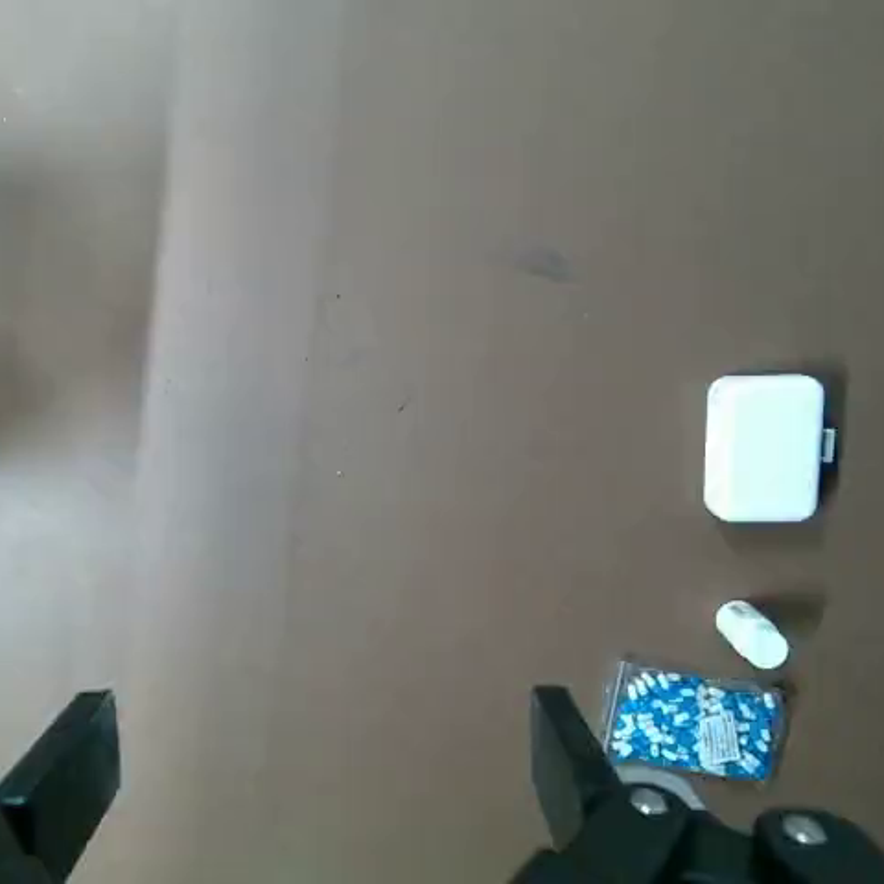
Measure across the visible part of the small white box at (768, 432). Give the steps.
Actual size ≈ 10.7 cm
Edges: (768, 376), (768, 522)
Apparent size = 522 - 376 = 146 px
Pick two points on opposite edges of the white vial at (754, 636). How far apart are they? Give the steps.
Actual size ≈ 6.1 cm
Edges: (722, 604), (781, 663)
Apparent size = sqrt((781 - 722)^2 + (663 - 604)^2) = 83 px
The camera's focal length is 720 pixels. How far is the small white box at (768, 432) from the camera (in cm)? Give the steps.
Distance from the camera = focal length * actual size / apparent size = 720 * 10.7 / 146 = 52.8 cm
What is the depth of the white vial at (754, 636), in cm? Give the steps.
Distance from the camera = focal length * actual size / apparent size = 720 * 6.1 / 83 = 52.9 cm
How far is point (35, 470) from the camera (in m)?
0.607
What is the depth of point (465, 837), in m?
0.624
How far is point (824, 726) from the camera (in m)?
0.579
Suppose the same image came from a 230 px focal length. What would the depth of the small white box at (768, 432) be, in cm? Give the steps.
Distance from the camera = focal length * actual size / apparent size = 230 * 10.7 / 146 = 16.9 cm
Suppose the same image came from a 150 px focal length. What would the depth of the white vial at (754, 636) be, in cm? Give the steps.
Distance from the camera = focal length * actual size / apparent size = 150 * 6.1 / 83 = 11.0 cm
